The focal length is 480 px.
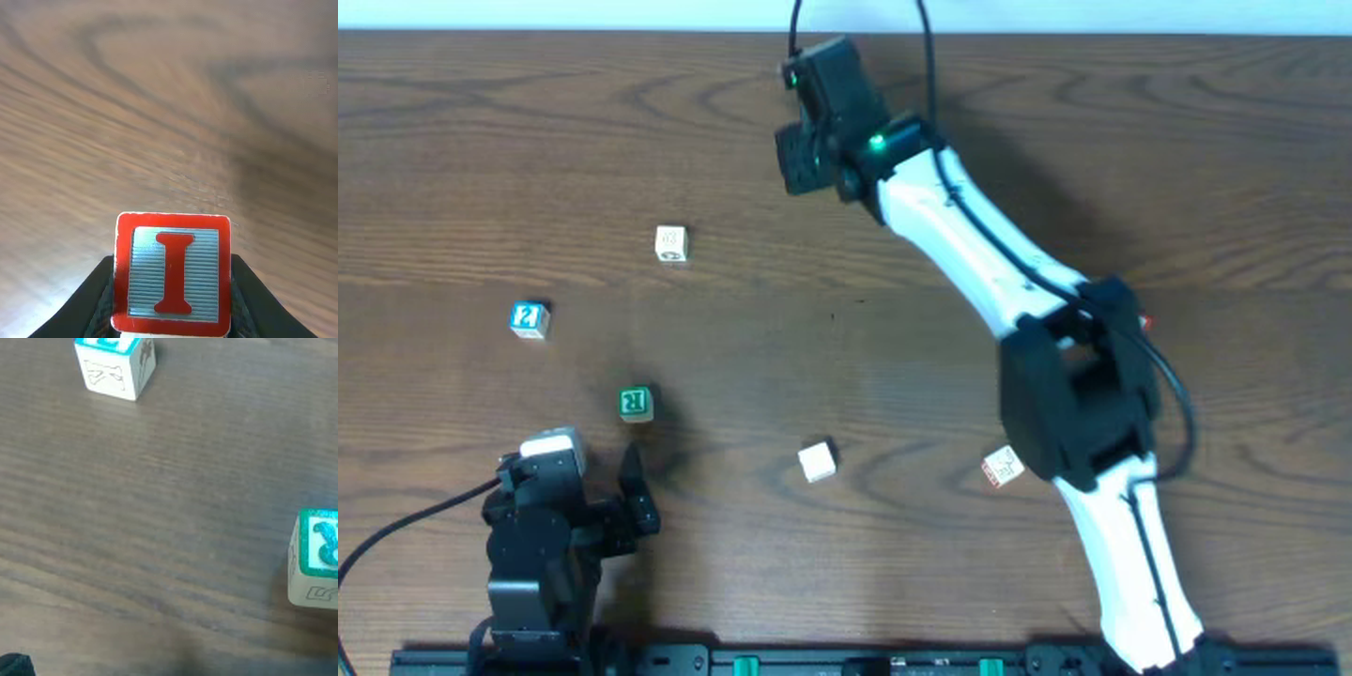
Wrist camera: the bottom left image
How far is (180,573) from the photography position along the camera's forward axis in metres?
0.208

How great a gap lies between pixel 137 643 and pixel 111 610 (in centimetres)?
1.8

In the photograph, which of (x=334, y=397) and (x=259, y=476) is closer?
(x=259, y=476)

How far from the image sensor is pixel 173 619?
198mm

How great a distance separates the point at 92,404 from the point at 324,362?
0.443 feet

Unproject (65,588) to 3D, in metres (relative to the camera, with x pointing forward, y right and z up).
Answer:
(0.210, -0.042, -0.034)

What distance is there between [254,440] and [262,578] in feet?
0.254

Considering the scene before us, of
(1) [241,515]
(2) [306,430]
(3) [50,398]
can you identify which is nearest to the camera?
(1) [241,515]

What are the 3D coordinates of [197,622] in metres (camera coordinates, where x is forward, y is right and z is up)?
(0.197, 0.012, -0.047)

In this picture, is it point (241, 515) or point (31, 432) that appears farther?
point (31, 432)

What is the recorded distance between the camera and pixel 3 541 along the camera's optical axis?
0.737 feet

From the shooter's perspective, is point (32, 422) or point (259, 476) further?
point (32, 422)

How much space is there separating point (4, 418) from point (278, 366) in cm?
15.1

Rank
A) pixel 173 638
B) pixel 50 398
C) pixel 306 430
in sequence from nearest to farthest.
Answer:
pixel 173 638 < pixel 306 430 < pixel 50 398

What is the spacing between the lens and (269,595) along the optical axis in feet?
0.653

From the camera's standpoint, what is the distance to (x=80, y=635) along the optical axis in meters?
0.199

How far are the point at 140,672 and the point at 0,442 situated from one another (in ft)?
0.448

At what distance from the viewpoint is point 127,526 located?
223 mm

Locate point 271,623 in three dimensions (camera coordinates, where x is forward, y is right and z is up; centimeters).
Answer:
(19.3, 4.3, -4.8)

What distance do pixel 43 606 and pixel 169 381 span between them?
0.452 ft

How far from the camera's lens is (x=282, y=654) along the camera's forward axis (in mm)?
186

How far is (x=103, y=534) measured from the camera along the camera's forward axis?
0.222 metres

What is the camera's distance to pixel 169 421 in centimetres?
25.5
